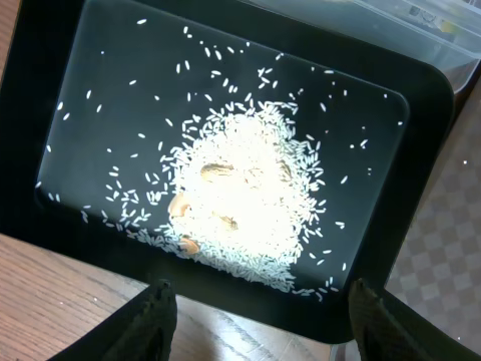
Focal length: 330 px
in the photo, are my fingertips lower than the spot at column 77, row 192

Yes

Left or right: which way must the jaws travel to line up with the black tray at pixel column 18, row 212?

Left

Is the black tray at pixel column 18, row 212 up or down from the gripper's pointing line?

Down

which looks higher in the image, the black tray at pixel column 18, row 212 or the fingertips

The black tray at pixel column 18, row 212

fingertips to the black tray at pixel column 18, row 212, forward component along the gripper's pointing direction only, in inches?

Roughly 5.0 inches

